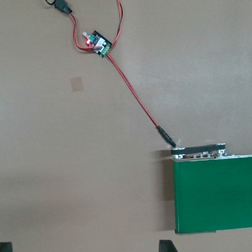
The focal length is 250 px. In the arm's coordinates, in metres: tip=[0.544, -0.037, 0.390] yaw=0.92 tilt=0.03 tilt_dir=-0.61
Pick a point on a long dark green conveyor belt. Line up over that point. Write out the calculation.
Long dark green conveyor belt: pixel (242, 191)
Where the gripper would land: (98, 160)
Error right in the image ~ 0.291 m
Error up in the image ~ -0.061 m
Image right, in the arm's axes = (cos(yaw), sin(yaw)) = (cos(0.92), sin(0.92)) = (0.606, 0.796)
Image up, in the arm's axes = (-sin(yaw), cos(yaw)) = (-0.796, 0.606)
Move = error right * image right + error up * image up = 0.291 * (0.606, 0.796) + (-0.061) * (-0.796, 0.606) = (0.225, 0.195) m
New position = tip + move = (0.544, -0.037) + (0.225, 0.195) = (0.769, 0.158) m
Distance to move = sqrt(0.225**2 + 0.195**2) = 0.298 m
Already lined up (within 0.02 m)? 0.298 >= 0.02, so no
